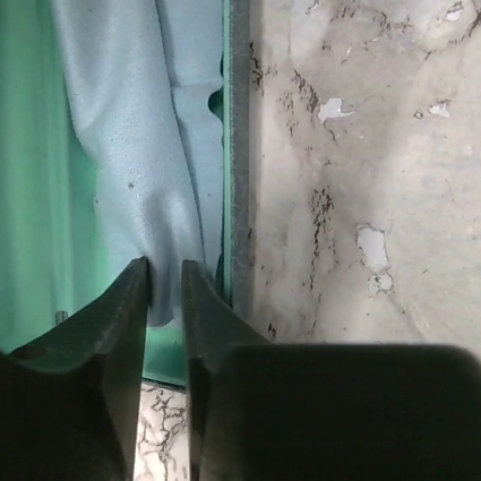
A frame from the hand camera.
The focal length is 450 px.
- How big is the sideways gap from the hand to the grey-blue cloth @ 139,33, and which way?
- left by 7 millimetres
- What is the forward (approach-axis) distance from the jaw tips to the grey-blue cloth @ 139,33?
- ~50 millimetres
